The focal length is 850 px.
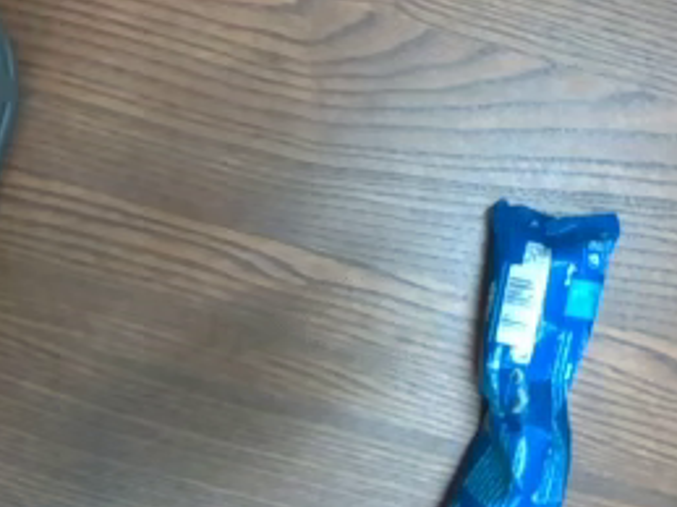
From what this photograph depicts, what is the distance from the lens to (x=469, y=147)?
0.41 m

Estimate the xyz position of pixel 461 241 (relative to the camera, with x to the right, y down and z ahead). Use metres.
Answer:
(0.061, -0.006, 0.414)

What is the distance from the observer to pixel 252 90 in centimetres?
41.2

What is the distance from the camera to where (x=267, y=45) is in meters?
0.41

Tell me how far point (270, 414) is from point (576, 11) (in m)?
0.25

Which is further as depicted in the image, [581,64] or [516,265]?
[581,64]

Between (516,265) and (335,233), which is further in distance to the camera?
(335,233)

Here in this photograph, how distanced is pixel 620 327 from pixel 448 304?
3.43 inches

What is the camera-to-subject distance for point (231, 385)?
41.5 cm

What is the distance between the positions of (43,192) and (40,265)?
35 millimetres

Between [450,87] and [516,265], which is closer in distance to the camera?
[516,265]

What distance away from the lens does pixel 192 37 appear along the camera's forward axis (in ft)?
1.35

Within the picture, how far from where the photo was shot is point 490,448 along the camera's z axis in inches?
15.40

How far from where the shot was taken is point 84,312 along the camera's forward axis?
1.357 ft

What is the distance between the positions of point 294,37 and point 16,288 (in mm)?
178

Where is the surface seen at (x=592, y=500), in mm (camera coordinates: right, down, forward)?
(125, 121, 417)

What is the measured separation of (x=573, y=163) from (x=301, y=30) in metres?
0.15

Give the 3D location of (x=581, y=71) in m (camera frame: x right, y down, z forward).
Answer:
(0.122, -0.091, 0.413)

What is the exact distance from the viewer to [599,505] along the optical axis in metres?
0.42

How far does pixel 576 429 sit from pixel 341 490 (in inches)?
4.66

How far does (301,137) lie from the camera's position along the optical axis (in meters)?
0.41
